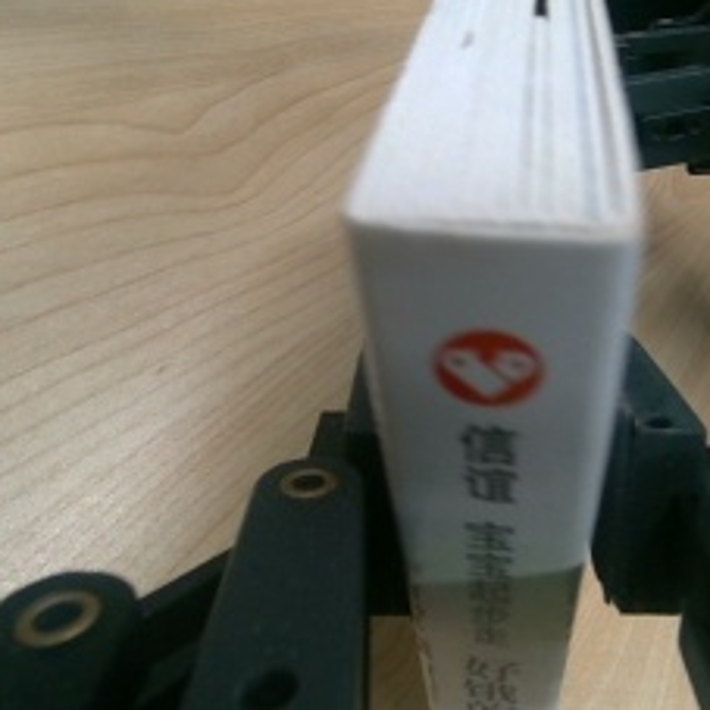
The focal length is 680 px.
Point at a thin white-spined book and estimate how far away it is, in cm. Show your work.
Pixel: (492, 201)
Edges: (367, 337), (623, 337)
Size in the image = 623 - 367 = 256 px
Physical size ~ 2.0 cm
Distance from the camera = focal length * physical size / size in the image = 680 * 2.0 / 256 = 5.3 cm
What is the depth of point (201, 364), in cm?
15.3
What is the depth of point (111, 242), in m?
0.160
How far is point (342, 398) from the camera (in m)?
0.168
